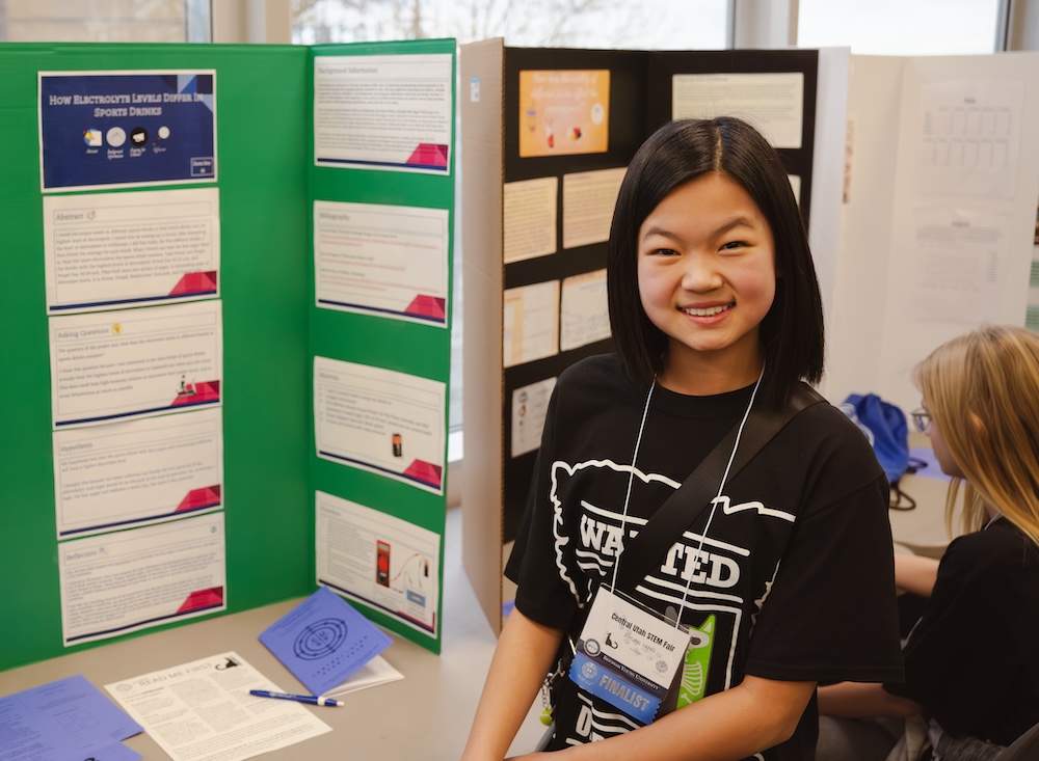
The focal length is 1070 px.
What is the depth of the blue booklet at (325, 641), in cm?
186.1
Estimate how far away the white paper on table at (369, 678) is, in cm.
179.7
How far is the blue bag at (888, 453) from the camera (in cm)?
249.8
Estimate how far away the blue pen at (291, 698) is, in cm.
170.8
